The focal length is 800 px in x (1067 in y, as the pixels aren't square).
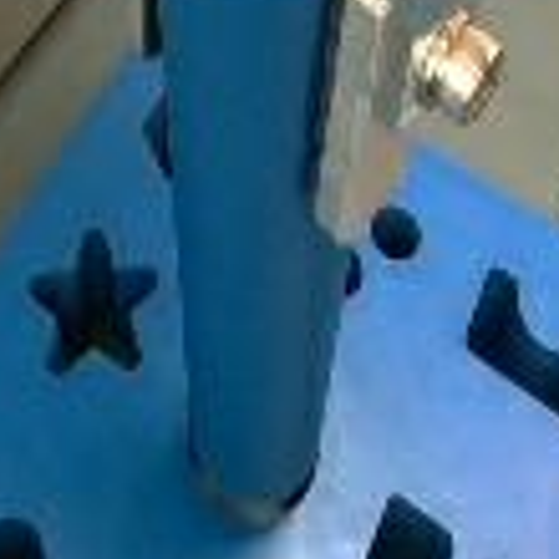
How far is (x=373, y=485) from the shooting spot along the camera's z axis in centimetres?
25.9

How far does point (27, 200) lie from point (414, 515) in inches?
6.20

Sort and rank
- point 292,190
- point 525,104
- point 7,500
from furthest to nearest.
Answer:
point 525,104 → point 7,500 → point 292,190

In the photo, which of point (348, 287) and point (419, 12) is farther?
point (348, 287)

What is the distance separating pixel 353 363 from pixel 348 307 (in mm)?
17

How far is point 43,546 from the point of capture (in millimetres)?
238

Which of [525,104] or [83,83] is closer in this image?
[83,83]

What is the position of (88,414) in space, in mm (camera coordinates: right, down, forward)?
(-62, 33, 256)

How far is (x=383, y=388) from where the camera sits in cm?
27.3

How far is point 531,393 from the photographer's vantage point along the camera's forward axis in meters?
0.31

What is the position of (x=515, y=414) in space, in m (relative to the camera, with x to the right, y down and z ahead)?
(0.079, 0.034, 0.276)

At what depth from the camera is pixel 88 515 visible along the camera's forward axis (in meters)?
0.24

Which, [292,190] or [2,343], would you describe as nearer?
[292,190]

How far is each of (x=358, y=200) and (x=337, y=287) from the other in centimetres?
4.0

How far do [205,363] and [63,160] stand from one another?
0.14 metres

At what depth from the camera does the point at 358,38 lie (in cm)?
11.2

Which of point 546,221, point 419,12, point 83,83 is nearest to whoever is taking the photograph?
point 419,12

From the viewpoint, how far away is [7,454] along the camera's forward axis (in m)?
0.25

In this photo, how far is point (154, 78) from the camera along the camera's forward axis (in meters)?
0.31

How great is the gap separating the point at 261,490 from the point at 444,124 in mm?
207

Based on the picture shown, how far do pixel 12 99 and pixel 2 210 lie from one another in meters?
0.05

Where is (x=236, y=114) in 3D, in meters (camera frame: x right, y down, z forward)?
(-0.007, -0.020, 0.127)

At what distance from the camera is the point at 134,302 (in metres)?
0.29
